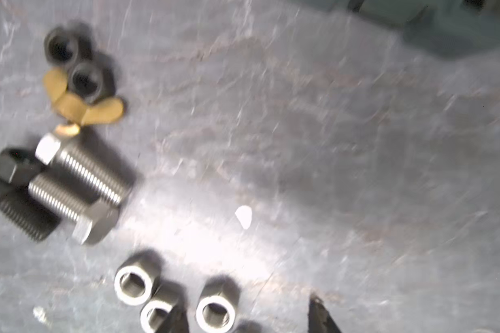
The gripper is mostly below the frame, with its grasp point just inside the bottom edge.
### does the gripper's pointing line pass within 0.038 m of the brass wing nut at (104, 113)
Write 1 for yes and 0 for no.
0

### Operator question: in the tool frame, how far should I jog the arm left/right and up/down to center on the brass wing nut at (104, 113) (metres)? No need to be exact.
Left 0.08 m and up 0.04 m.

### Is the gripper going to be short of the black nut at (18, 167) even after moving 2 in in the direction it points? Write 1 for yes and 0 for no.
1

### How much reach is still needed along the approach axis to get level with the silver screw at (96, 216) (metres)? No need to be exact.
0.07 m.

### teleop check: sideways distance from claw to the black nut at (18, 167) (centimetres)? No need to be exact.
Left 13 cm.

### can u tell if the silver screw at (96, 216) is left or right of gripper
Left.

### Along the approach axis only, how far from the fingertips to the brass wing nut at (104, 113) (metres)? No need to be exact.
0.09 m.

